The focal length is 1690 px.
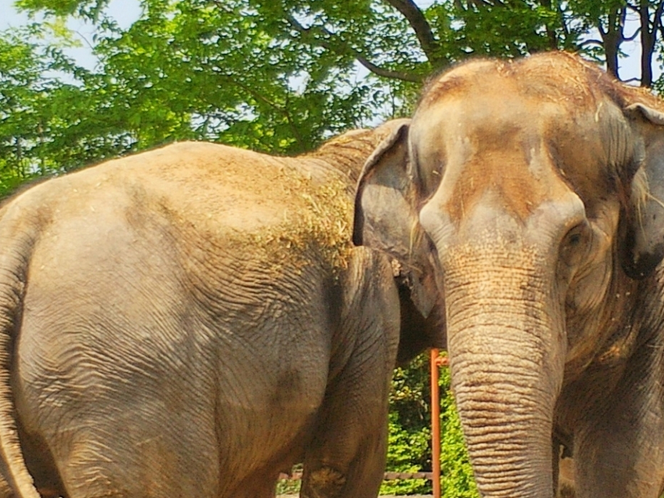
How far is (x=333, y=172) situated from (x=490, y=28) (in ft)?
48.8

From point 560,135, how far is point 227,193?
58.7 inches

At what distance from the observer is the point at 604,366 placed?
230 inches

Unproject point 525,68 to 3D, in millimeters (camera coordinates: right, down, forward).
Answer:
(637, -594, 5635)

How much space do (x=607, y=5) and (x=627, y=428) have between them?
16.8 m

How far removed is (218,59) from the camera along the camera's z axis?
850 inches

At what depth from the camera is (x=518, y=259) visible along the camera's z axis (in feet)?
16.7

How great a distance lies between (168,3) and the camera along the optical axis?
22.0 m

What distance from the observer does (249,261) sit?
20.4 feet

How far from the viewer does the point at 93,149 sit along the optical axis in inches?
892

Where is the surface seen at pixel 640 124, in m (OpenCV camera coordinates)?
(1.03, -0.42, 5.76)

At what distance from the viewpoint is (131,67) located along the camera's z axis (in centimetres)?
2144

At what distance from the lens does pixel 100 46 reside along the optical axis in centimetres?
2202

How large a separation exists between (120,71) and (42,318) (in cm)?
1609

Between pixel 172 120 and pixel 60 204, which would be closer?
pixel 60 204

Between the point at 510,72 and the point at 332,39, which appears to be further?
the point at 332,39

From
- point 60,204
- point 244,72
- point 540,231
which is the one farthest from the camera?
point 244,72

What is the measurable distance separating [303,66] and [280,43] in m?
0.44

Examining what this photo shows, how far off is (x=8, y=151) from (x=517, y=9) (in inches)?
296

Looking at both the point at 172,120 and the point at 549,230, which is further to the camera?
the point at 172,120

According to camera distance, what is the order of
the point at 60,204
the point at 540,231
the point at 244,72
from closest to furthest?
the point at 540,231 < the point at 60,204 < the point at 244,72

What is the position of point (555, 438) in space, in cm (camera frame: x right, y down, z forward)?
(82, 70, 626)

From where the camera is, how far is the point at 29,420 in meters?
5.97
